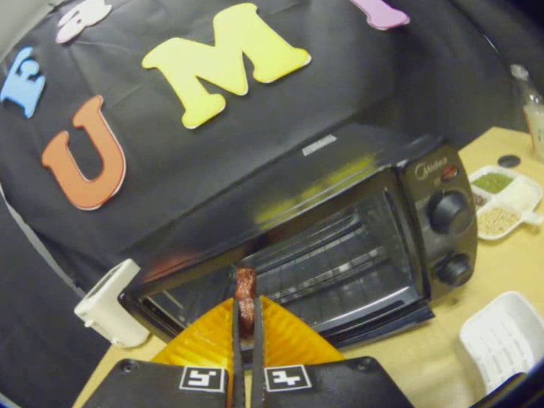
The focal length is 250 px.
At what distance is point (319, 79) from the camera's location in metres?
0.489

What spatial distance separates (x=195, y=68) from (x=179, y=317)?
1.875 ft

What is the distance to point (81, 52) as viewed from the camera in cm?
43.9

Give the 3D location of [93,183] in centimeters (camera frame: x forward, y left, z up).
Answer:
(55.7, 48.6, 7.0)

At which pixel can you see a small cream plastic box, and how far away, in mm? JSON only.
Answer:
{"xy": [109, 304], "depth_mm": 377}

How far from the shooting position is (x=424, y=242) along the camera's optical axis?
0.170 meters

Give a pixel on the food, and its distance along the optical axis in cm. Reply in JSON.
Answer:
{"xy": [245, 294], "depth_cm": 13.6}

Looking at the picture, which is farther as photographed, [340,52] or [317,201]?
[340,52]

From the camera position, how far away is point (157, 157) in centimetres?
54.2

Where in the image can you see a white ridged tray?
(504, 340)

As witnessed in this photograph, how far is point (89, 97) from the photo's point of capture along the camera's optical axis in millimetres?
489

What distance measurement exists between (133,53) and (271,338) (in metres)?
0.732

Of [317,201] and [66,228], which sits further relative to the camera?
[66,228]

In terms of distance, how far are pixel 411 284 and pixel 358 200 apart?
5.52 inches

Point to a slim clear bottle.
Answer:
(537, 117)

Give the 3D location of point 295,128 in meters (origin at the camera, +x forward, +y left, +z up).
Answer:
(0.523, -0.054, 0.190)

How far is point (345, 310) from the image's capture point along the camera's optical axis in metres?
0.239

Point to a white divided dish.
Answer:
[523,196]

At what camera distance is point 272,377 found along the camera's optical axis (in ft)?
0.207

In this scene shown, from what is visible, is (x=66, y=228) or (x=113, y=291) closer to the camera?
(x=113, y=291)

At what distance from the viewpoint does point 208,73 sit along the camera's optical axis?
0.487m
